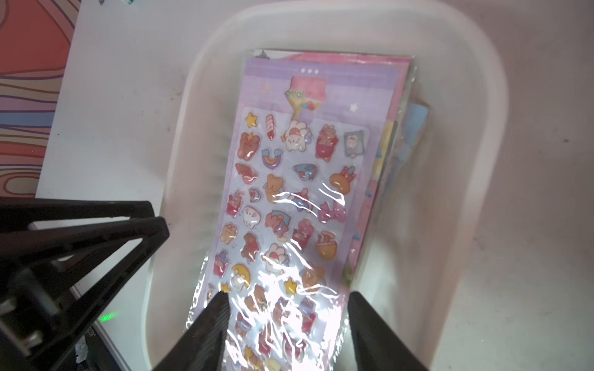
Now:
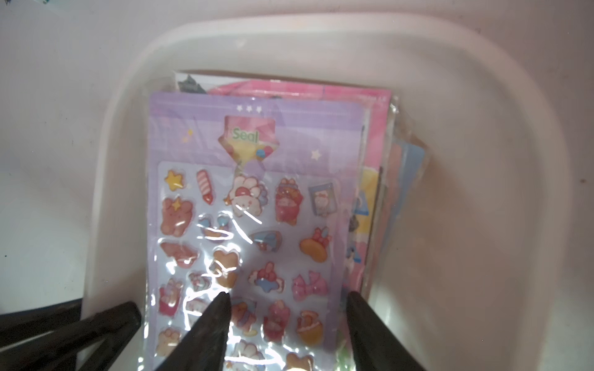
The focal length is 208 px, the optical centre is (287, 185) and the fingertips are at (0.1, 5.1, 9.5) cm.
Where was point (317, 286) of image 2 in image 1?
[338, 213]
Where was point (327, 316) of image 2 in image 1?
[342, 239]
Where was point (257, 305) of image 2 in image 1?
[291, 219]
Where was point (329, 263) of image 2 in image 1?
[351, 196]
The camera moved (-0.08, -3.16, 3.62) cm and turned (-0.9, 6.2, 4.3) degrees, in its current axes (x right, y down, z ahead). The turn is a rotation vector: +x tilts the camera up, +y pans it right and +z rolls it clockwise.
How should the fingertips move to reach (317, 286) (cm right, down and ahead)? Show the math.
In image 1: (338, 213)
Lens distortion: small
Corrected for the turn = (338, 213) rotated by (0.9, -6.2, -4.3) degrees = (316, 206)
Parallax in y = 206 - 286 = -80 px
Pixels from centre = 206 - 185 = 21 px
Depth = (focal length · move down - pixels from centre · move ahead) / parallax = (208 · (-3.16) - 21 · 3.62) / (-80) = (-657.28 - 76.02) / (-80) = -733.3 / (-80) = 9.2 cm
Right of the camera ≈ 1.3 cm
Down from the camera ≈ 4.2 cm
From the fingertips = (right, down, depth) - fingertips = (1.3, 4.2, 9.2) - (0.1, 5.1, 9.5) = (1.2, -0.9, -0.3) cm
Would the fingertips close on that exact spot? yes
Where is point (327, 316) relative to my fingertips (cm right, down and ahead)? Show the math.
In image 1: (342, 239)
Lens distortion: small
Corrected for the turn = (342, 239) rotated by (0.9, -6.2, -4.3) degrees = (322, 231)
Parallax in y = 231 - 316 = -85 px
Pixels from centre = 231 - 185 = 46 px
Depth = (focal length · move down - pixels from centre · move ahead) / parallax = (208 · (-3.16) - 46 · 3.62) / (-85) = (-657.28 - 166.52) / (-85) = -823.8 / (-85) = 9.7 cm
Right of the camera ≈ 1.9 cm
Down from the camera ≈ 5.7 cm
From the fingertips = (right, down, depth) - fingertips = (1.9, 5.7, 9.7) - (0.1, 5.1, 9.5) = (1.8, 0.6, 0.2) cm
Would the fingertips close on that exact spot? yes
